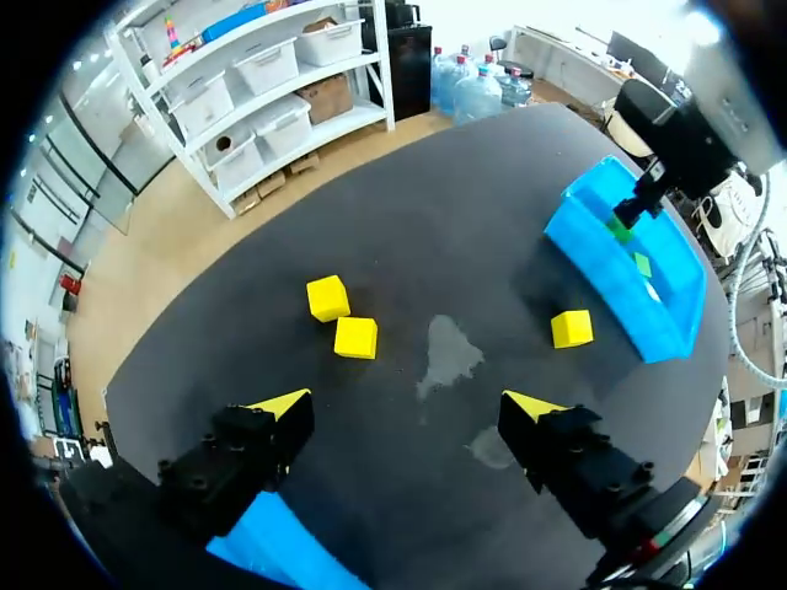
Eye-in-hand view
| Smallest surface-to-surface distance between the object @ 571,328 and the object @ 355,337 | 0.17 m |
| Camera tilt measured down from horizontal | 69° |
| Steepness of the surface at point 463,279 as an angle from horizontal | 0° |
